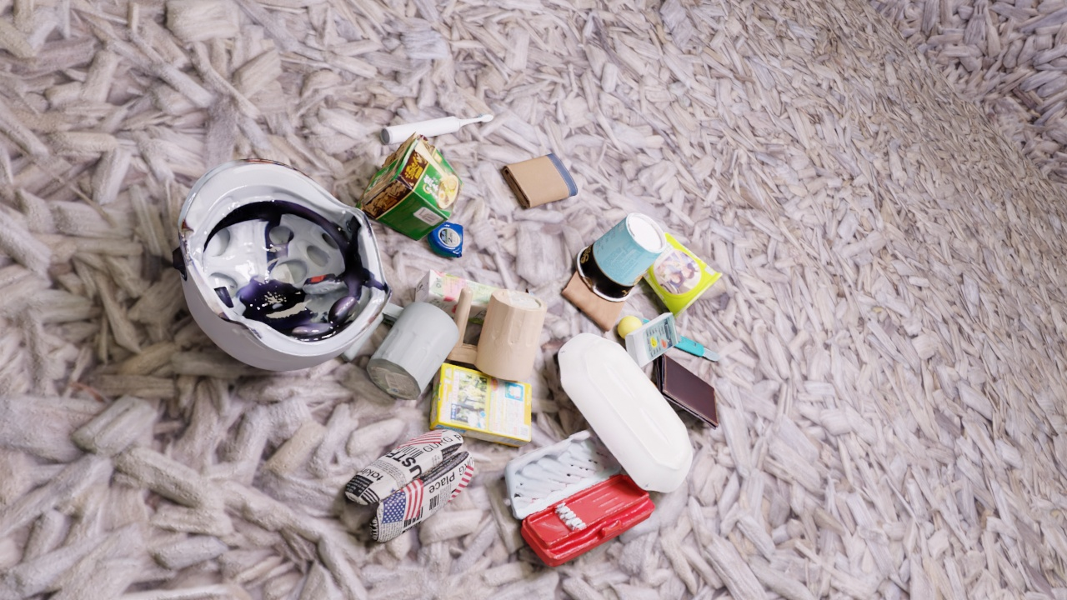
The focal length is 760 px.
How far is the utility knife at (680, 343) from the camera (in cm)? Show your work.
Opposite edges: (640, 320), (719, 359)
True span parallel to the image plane ≈ 15.1 cm
Span in pixels = √((719 − 640)² + (359 − 320)²) = 88 px
Depth = focal length × true span / span in pixels = 760 × 15.1 / 88 = 130.4 cm
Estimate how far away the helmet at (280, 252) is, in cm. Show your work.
Opposite edges: (174, 264), (383, 266)
True span parallel to the image plane ≈ 24.6 cm
Span in pixels = √((383 − 174)² + (266 − 264)²) = 209 px
Depth = focal length × true span / span in pixels = 760 × 24.6 / 209 = 89.5 cm
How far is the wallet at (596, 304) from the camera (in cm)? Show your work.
Opposite edges: (565, 285), (618, 318)
True span parallel to the image plane ≈ 10.2 cm
Span in pixels = √((618 − 565)² + (318 − 285)²) = 62 px
Depth = focal length × true span / span in pixels = 760 × 10.2 / 62 = 125.0 cm
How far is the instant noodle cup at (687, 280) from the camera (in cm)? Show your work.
Opposite edges: (664, 234), (720, 278)
True span parallel to the image plane ≈ 12.1 cm
Span in pixels = √((720 − 664)² + (278 − 234)²) = 71 px
Depth = focal length × true span / span in pixels = 760 × 12.1 / 71 = 129.5 cm
